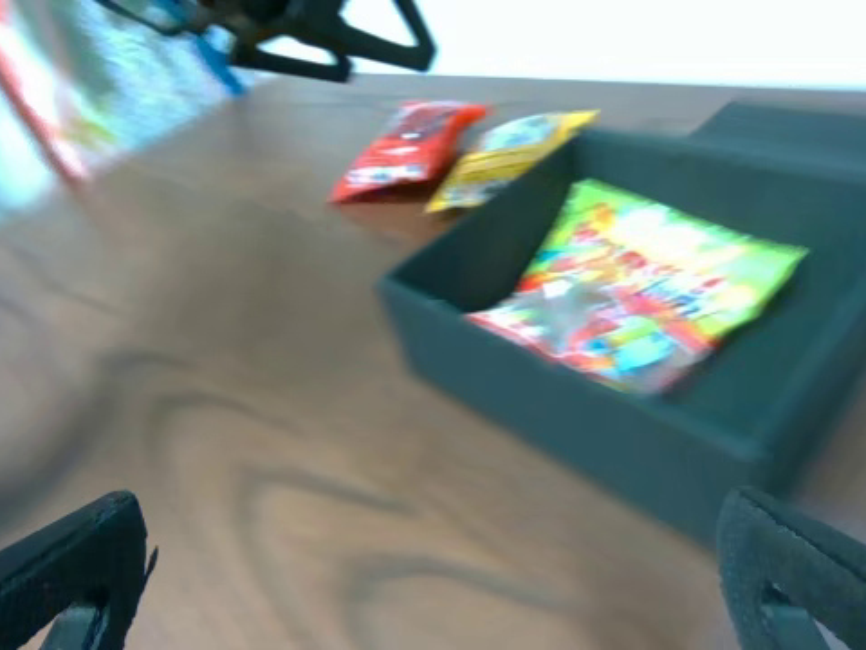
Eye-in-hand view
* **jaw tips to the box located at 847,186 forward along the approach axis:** 22 cm
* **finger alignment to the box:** right 21 cm, then up 1 cm
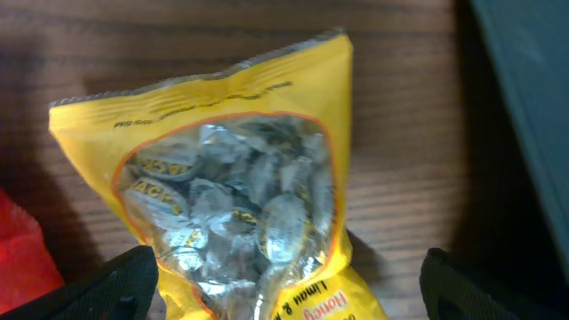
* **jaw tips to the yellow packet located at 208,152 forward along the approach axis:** 2 cm
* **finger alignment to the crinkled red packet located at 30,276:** left 9 cm, then down 1 cm
